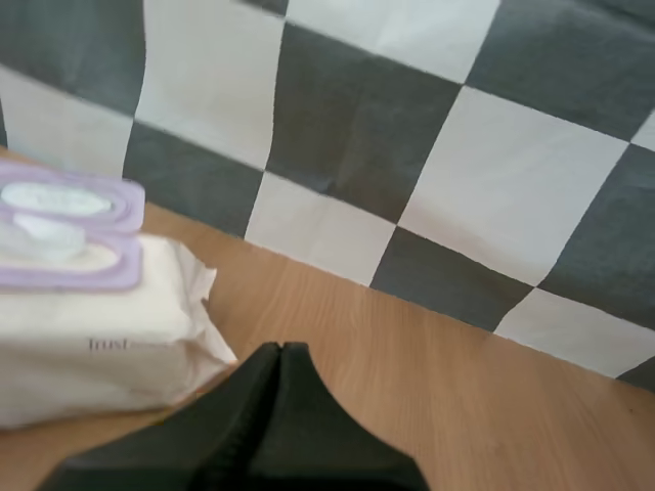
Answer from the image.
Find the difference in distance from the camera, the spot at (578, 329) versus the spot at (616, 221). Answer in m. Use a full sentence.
The extra depth of the spot at (578, 329) over the spot at (616, 221) is 0.058 m.
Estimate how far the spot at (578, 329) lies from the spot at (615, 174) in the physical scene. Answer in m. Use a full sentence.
The distance of the spot at (615, 174) from the spot at (578, 329) is about 0.172 m.
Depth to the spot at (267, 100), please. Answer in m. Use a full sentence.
In camera coordinates, the spot at (267, 100) has a depth of 0.380 m.
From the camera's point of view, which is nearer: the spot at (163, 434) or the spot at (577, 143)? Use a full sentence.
Checking the spot at (163, 434) against the spot at (577, 143), the one with less depth is the spot at (163, 434).
